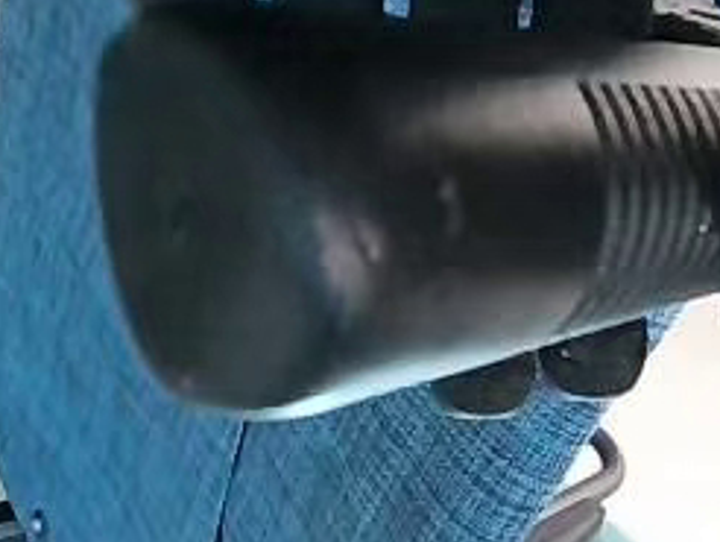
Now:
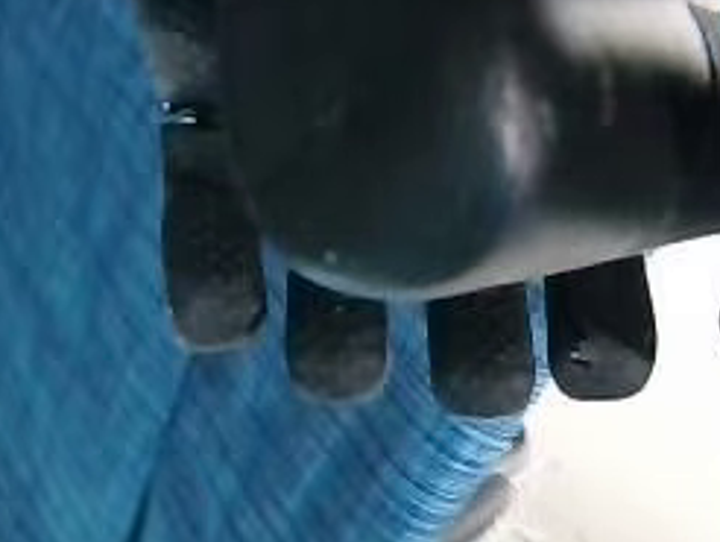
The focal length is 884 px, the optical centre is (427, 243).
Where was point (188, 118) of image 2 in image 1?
moved
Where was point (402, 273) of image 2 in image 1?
on the gripper
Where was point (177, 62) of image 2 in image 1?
moved
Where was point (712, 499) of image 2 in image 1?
out of view
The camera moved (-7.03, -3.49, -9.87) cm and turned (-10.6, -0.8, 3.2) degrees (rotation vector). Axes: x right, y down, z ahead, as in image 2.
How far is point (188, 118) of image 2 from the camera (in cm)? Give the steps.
In image 1: it moved, so can't triangulate
Depth ~ 11.7 cm
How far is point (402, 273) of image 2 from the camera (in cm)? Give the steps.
In image 1: it moves with the camera, so can't triangulate
Depth ~ 6.8 cm
